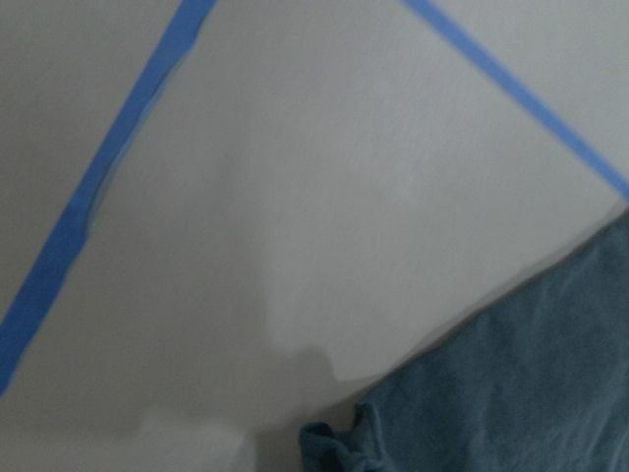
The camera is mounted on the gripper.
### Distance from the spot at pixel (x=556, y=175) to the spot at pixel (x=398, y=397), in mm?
156 millimeters

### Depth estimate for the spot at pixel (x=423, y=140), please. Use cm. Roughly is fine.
22 centimeters

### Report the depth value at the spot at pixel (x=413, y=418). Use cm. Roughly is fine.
21 centimeters

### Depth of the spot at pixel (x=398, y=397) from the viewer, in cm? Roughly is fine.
20 centimeters

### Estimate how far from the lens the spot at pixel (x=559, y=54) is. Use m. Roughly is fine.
0.27 meters

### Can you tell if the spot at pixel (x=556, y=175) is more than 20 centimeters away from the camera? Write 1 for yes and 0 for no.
1

